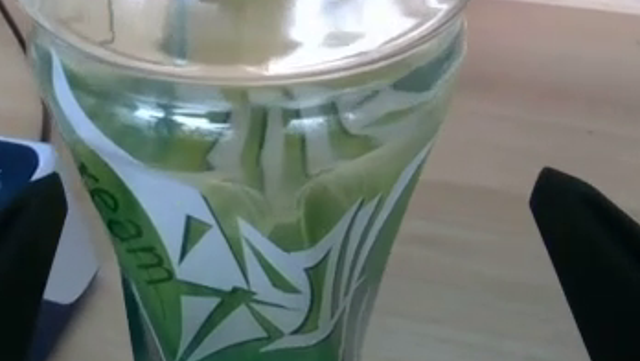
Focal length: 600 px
is point (x=624, y=137) behind point (x=67, y=328) depth-wise
Reply YES or NO.
YES
How far does the camera sit from point (x=438, y=229)? I need it in cm. Reply in plain English.
Looks like 27.8 centimeters.
depth of point (x=607, y=116)
I need it in cm. Reply in plain English.
It's roughly 35.0 centimeters from the lens.
Checking: how far is point (x=30, y=113) from my camera right now? I need it in cm. Reply in plain English.
Around 32.5 centimeters.
Would you say point (x=403, y=267) sits under 10 centimeters away from the camera? Reply YES or NO.
NO
If you stretched a string from point (x=624, y=137) straight to point (x=403, y=267), how long would it be? I need it in cm. Reply in plain English.
Somewhere around 15.9 centimeters.
How far back from the lens is point (x=497, y=199)? I need it in cm. Reply in plain English.
The depth is 29.5 centimeters.
